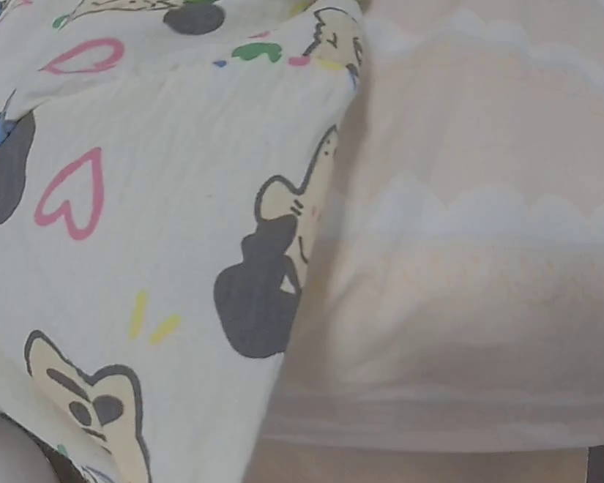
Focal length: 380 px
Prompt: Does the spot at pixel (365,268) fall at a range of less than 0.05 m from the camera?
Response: no

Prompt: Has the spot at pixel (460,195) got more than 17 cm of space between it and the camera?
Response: no

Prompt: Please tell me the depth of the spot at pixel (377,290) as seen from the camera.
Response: The spot at pixel (377,290) sits about 0.108 m away.

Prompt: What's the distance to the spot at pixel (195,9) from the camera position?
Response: It's about 0.112 m away.

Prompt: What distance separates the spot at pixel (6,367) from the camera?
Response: Around 0.074 m.

